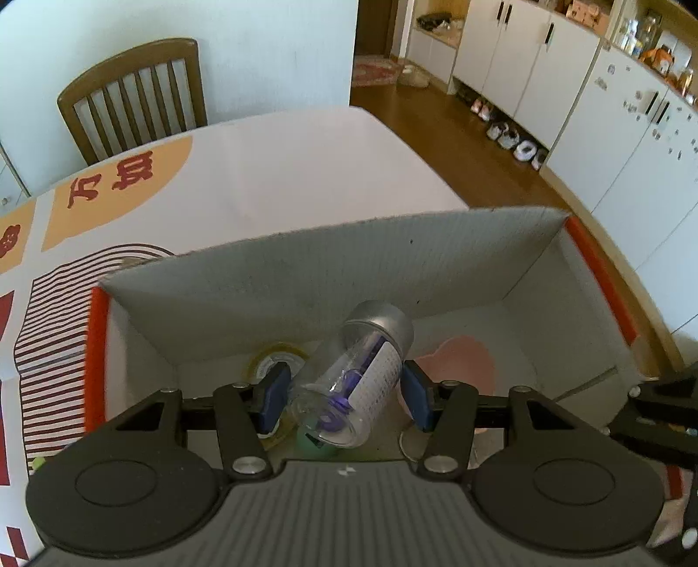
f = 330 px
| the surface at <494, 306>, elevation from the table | 0.0cm |
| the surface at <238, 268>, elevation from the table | 9.5cm |
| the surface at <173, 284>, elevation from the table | 9.5cm |
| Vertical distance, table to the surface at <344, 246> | 9.6cm |
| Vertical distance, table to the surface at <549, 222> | 10.0cm |
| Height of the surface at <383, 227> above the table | 10.5cm |
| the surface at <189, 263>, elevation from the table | 10.6cm |
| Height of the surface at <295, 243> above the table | 10.3cm |
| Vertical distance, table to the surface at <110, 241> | 0.0cm |
